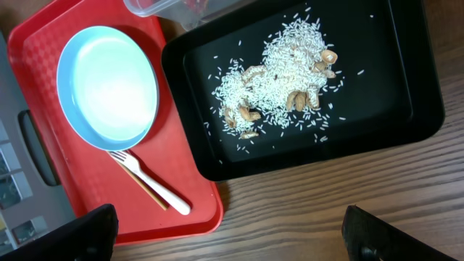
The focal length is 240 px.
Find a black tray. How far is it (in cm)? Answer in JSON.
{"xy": [387, 101], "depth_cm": 26.3}
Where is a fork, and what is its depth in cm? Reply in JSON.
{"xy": [121, 156], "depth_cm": 38.5}
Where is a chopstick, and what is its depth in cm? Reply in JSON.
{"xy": [148, 191], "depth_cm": 38.2}
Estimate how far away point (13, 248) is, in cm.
37.2
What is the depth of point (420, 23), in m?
0.215
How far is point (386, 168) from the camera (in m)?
0.280
